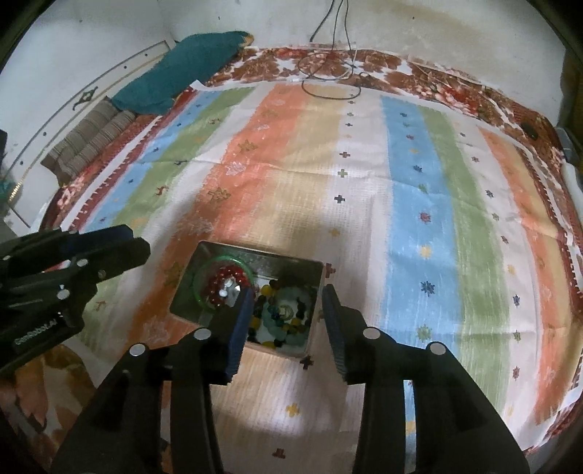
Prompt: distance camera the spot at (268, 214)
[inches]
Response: 12.8 inches

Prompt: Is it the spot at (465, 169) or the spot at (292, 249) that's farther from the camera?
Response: the spot at (465, 169)

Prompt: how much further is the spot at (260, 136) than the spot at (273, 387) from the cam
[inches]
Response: 9.1 inches

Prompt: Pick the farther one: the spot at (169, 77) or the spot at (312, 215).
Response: the spot at (169, 77)

